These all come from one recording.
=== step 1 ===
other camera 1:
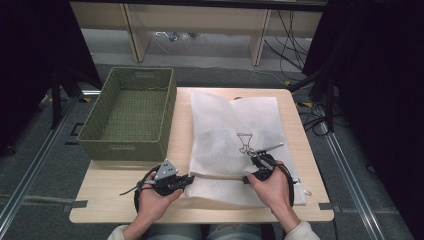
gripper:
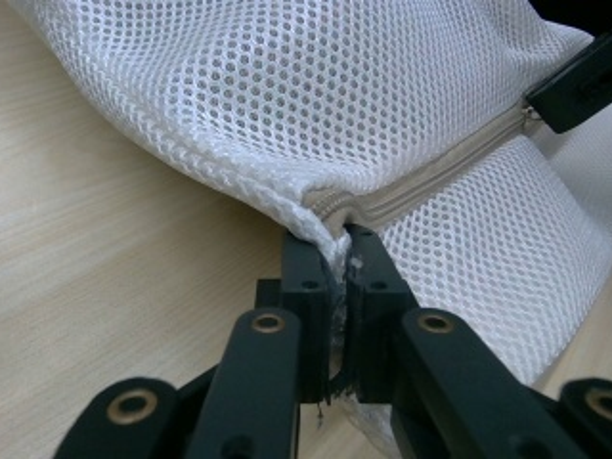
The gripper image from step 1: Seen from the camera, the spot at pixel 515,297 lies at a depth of 171 millimetres.
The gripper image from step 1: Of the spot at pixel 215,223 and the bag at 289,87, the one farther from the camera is the spot at pixel 215,223.
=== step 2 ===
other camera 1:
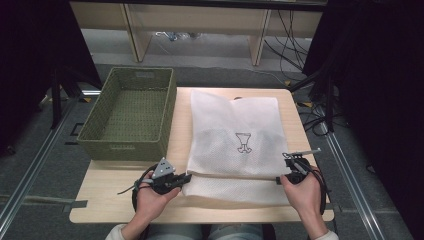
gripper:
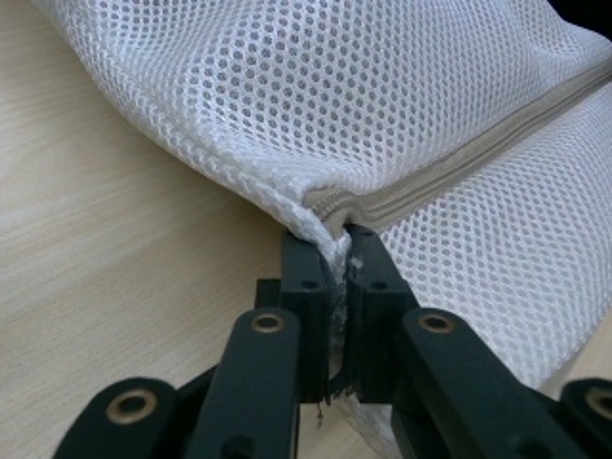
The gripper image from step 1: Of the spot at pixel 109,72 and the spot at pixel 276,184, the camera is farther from the spot at pixel 109,72.
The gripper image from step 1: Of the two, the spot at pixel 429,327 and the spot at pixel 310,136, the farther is the spot at pixel 310,136.
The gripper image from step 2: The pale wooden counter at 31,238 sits 162 millimetres from the camera.
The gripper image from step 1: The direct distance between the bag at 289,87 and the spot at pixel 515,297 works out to 123 millimetres.
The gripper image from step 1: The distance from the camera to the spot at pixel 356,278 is 87 millimetres.
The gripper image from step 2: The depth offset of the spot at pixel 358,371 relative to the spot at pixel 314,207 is -28 millimetres.
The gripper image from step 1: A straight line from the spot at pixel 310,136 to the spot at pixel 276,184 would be 52 millimetres long.
